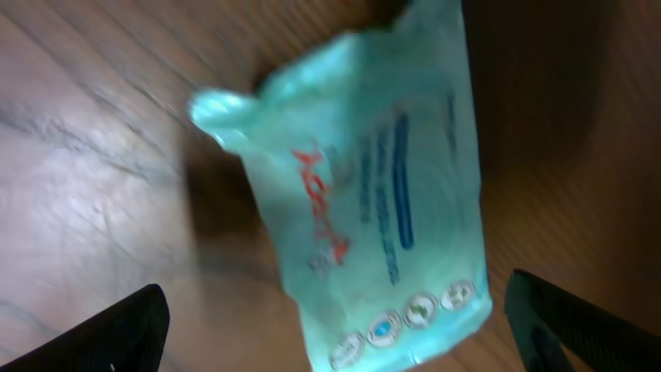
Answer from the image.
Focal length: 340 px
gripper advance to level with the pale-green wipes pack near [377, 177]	2.3 centimetres
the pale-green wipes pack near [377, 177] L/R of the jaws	Right
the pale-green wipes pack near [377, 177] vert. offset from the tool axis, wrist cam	3.1 centimetres up
